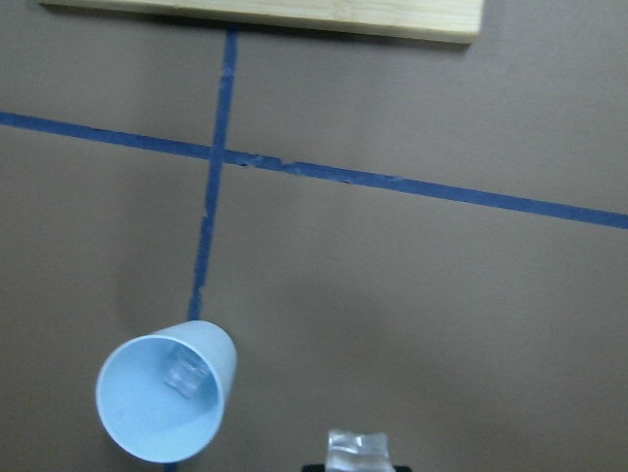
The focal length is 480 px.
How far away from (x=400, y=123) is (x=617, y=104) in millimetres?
151

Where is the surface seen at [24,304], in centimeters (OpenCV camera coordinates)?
(-22.8, 5.4, 37.6)

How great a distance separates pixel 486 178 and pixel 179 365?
26.6 cm

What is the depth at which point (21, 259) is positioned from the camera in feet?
1.226

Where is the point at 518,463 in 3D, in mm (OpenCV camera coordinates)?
(151, 168, 351)

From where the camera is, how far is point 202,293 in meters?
0.364

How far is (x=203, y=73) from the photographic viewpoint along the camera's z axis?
0.355m

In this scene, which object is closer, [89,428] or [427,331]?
[427,331]

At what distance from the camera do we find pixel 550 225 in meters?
0.341

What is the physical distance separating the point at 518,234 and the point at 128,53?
1.045ft

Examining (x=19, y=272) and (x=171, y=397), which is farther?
(x=19, y=272)

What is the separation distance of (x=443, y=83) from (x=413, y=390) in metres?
0.225

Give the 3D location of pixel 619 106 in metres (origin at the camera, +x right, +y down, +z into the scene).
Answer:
(0.215, -0.091, 0.334)

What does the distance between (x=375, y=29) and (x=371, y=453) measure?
0.283 m

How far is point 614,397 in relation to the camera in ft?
1.126

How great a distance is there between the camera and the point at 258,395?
1.195 ft

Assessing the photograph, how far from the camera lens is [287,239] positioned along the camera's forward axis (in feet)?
1.170

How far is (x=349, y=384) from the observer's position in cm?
35.9

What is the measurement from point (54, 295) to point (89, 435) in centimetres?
11.4

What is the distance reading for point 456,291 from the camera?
1.145 feet

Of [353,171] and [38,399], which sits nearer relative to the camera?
[353,171]
